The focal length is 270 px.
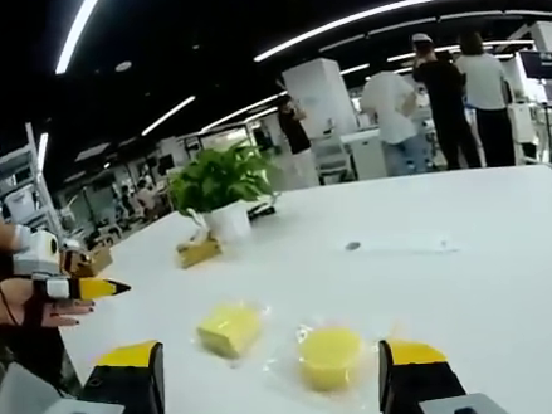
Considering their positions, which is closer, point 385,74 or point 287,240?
point 287,240

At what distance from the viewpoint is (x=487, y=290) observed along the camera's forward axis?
301mm

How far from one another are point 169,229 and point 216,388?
1287mm

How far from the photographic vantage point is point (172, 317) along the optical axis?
0.523 metres

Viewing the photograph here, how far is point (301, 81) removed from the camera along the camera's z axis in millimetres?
5342

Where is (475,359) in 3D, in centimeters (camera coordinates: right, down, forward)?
(24.0, 17.3, 20.8)

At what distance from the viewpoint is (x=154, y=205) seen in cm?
512.2

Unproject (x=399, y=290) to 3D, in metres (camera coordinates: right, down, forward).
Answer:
(0.207, 0.135, 0.394)

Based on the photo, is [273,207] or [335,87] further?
[335,87]

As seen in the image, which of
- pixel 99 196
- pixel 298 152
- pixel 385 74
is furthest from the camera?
pixel 99 196

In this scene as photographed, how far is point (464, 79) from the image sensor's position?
5.680 ft

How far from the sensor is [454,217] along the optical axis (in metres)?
0.552

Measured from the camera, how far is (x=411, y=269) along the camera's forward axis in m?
0.433

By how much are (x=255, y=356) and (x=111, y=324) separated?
0.467m

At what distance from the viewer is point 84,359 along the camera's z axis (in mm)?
417

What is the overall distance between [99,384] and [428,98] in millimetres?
3104

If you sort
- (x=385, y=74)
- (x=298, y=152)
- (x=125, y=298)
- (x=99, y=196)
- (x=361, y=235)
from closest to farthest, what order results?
(x=361, y=235), (x=125, y=298), (x=385, y=74), (x=298, y=152), (x=99, y=196)

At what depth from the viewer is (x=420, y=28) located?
13.114 feet

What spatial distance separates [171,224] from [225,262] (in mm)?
994

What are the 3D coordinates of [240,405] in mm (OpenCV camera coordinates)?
(-44, 252, 267)

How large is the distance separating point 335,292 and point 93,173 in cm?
615.0

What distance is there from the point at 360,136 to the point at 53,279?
3350 mm

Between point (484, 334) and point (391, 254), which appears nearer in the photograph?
point (484, 334)
